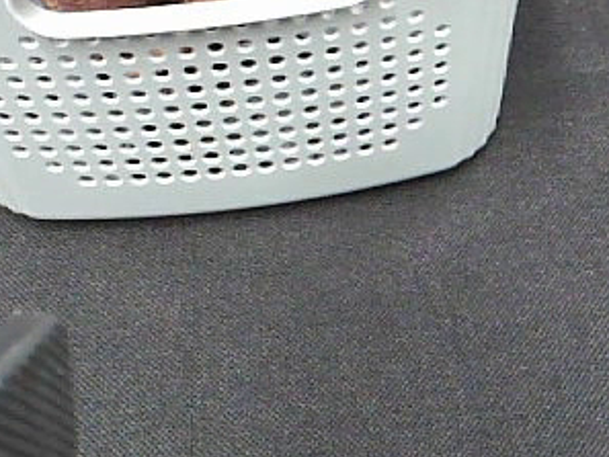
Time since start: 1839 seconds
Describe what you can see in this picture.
A pale grey plastic basket full of small holes sits on a dark grey textured surface, with part of a dark ridged object at the lower left edge.

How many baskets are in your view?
There is one basket in view.

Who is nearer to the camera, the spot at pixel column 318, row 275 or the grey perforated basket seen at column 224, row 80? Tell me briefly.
The nearer one is the grey perforated basket seen at column 224, row 80.

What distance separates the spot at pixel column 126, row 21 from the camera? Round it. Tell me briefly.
Estimated at 0.33 metres.

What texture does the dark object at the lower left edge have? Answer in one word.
Ridged

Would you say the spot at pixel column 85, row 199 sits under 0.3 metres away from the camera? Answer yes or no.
No.

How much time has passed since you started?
1839 seconds have passed since the start.

